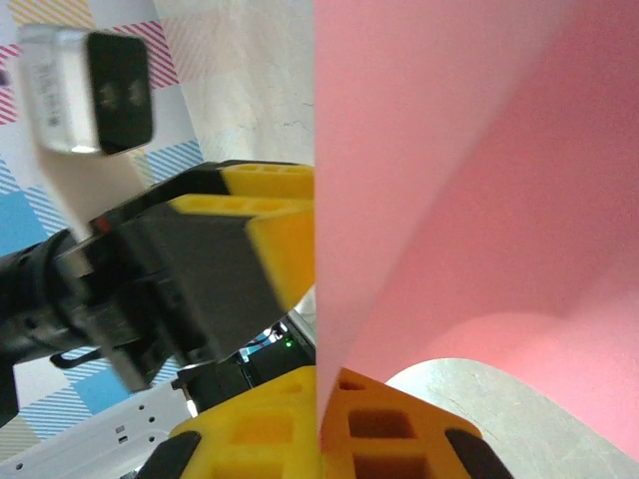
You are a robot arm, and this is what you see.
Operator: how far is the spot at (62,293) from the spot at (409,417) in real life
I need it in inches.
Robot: Around 6.3 inches
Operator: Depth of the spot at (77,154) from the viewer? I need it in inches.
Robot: Around 5.7 inches
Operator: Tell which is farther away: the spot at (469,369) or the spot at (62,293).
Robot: The spot at (469,369)
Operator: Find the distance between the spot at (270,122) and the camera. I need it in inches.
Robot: Around 12.1 inches
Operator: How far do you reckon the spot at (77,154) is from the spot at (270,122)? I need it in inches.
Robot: Around 7.1 inches
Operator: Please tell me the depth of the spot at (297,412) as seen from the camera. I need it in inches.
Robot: Around 2.7 inches
